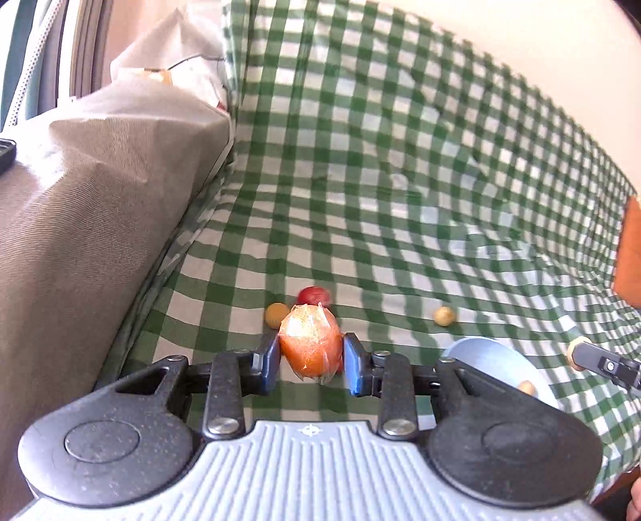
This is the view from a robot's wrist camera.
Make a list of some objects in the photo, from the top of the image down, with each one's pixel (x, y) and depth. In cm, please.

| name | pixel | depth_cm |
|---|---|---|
| green checkered cloth | [386, 162] | 53.9 |
| red ball | [312, 295] | 31.2 |
| orange object | [310, 338] | 14.0 |
| light blue plate | [488, 356] | 31.7 |

